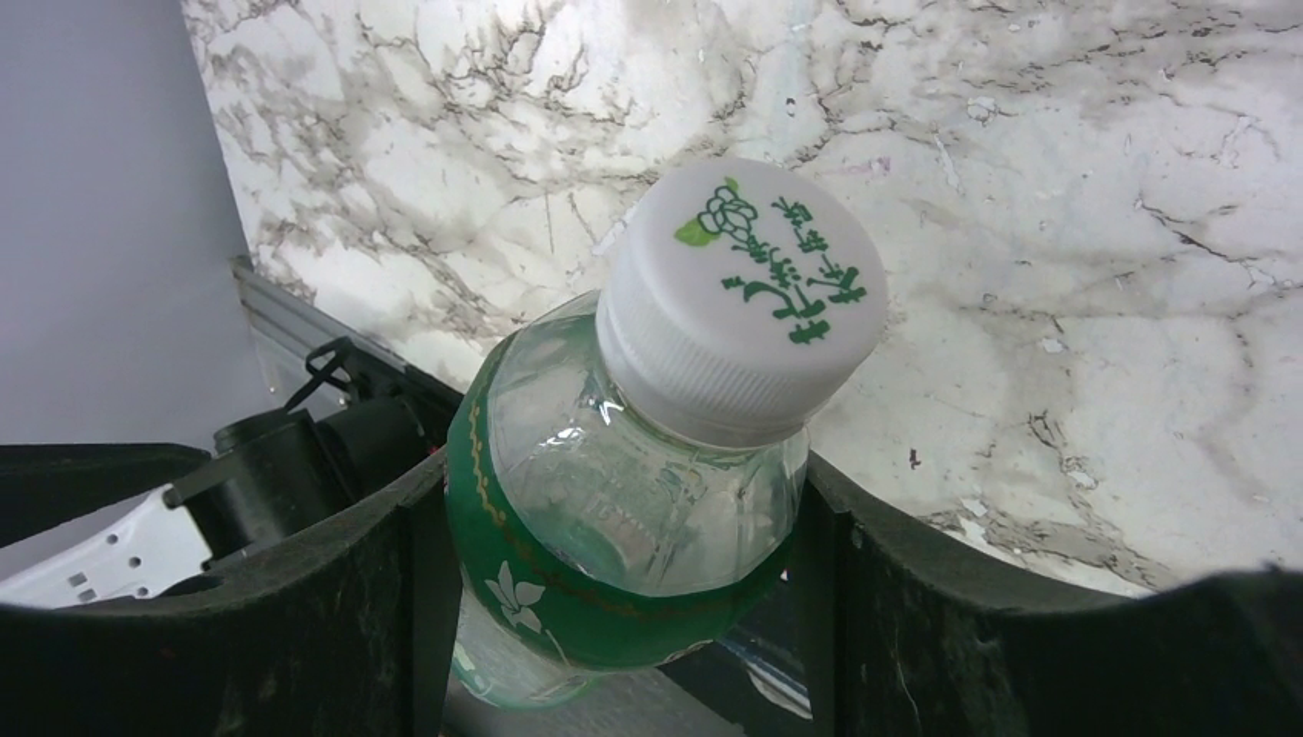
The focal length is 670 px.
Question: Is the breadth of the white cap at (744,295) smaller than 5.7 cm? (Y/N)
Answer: Y.

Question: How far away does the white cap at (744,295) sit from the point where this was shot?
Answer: From the viewpoint of this photo, the white cap at (744,295) is 7.9 cm away.

